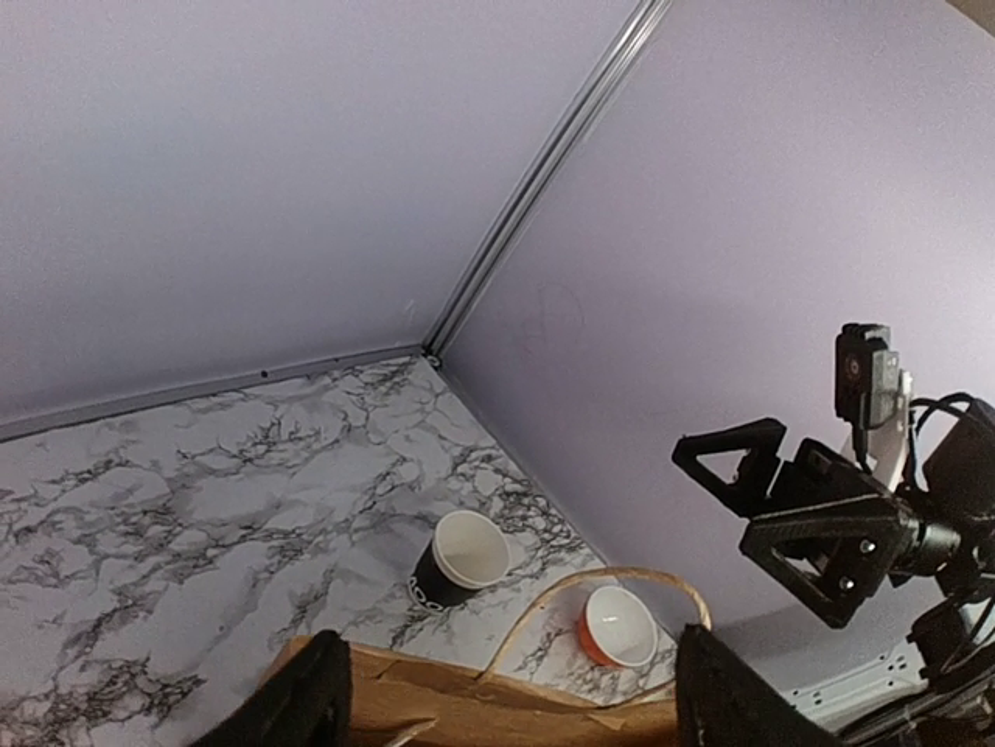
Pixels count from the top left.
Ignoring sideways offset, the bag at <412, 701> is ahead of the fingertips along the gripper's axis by 89 mm.
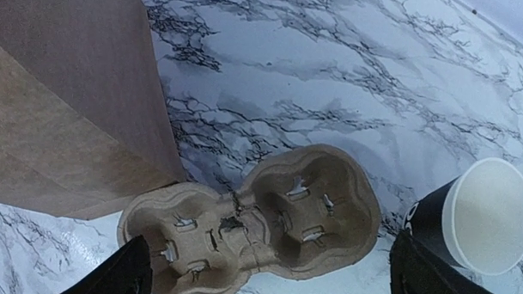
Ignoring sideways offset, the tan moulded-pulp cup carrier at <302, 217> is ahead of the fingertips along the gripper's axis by 127 mm.
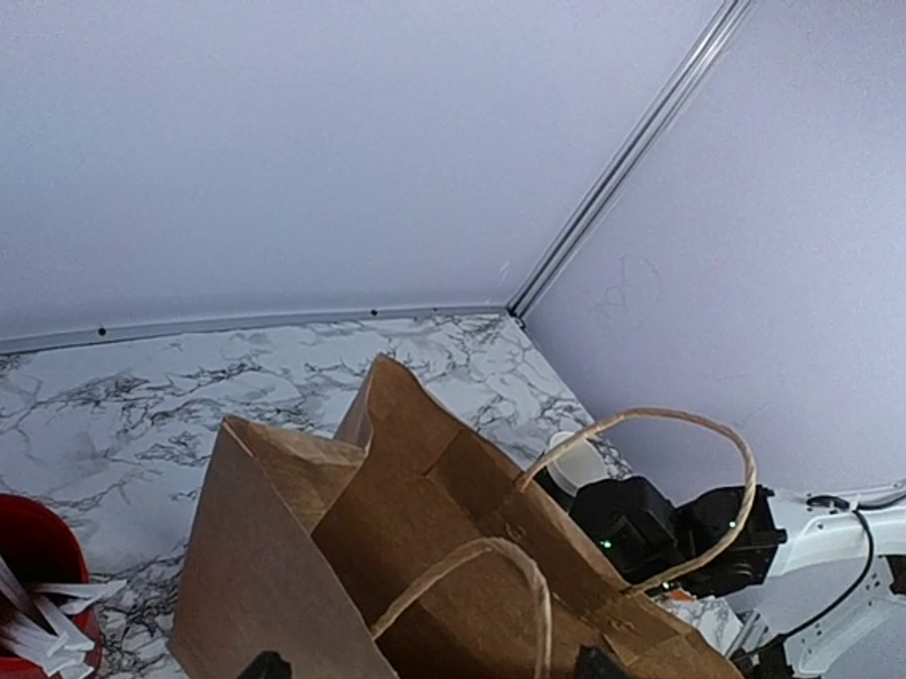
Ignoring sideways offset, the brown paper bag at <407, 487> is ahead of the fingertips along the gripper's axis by 173 mm.
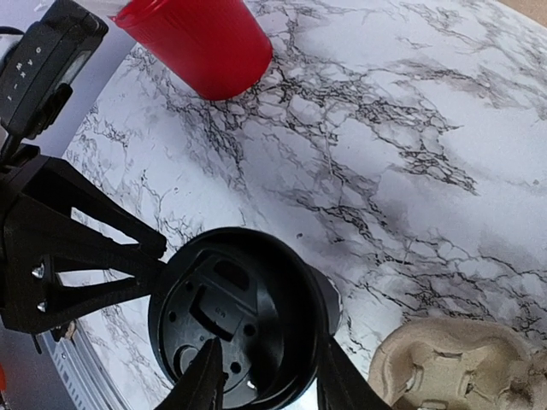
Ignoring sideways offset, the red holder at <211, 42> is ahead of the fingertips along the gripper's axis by 210 mm.
